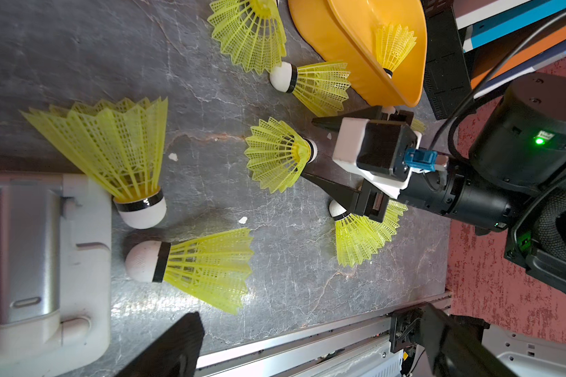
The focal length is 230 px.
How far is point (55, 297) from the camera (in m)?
0.125
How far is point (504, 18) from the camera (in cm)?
40.4
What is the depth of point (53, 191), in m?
0.121
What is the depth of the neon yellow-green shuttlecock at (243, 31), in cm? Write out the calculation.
True span ≈ 6.1 cm
Opposite edges: (213, 38), (282, 24)
Span in the image = √((282 - 213)² + (38 - 24)²) = 70 px
Depth = focal length × true span / span in the image = 230 × 6.1 / 70 = 20.0 cm
